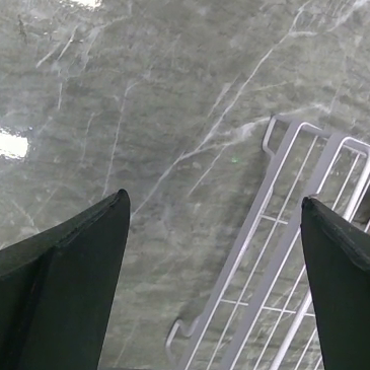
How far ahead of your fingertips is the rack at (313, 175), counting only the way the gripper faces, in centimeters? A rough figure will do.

9 centimeters

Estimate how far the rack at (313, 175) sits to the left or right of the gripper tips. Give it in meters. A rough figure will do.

Right 0.06 meters

